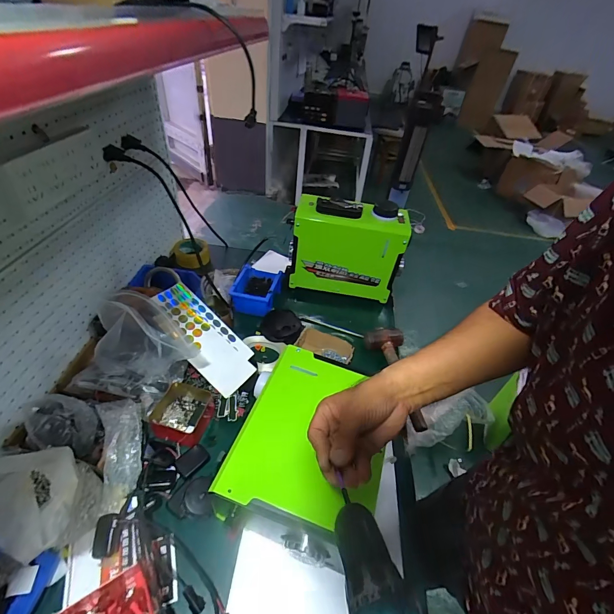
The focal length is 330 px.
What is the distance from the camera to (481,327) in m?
0.407

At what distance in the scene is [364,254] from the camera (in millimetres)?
893

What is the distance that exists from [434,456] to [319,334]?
3.212ft

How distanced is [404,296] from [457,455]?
110.8 cm

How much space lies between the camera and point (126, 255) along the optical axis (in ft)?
2.733

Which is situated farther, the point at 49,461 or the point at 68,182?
the point at 68,182

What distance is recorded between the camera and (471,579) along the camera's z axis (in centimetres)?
41.0

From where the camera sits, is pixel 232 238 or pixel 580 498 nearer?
pixel 580 498

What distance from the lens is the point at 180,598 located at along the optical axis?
1.601ft

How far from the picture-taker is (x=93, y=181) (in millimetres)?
654

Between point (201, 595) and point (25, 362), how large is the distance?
19.44 inches

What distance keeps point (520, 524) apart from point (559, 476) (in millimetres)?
82

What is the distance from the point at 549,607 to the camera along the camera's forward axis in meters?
0.243

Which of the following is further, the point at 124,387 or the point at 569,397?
the point at 124,387

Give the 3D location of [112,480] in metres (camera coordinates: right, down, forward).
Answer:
(-0.335, 0.300, 0.562)

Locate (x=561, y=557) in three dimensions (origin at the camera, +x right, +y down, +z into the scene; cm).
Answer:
(19.1, 18.8, 24.4)

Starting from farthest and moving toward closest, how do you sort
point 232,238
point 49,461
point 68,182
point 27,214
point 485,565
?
point 232,238
point 68,182
point 27,214
point 49,461
point 485,565

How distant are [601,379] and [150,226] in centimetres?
99.4

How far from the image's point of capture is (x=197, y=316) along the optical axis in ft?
2.597

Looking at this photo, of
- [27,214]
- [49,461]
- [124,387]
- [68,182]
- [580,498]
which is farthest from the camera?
[124,387]

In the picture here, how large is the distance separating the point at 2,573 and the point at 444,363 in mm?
670

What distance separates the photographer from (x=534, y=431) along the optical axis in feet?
0.869

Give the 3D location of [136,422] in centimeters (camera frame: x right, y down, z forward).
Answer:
(-31.5, 21.2, 60.2)
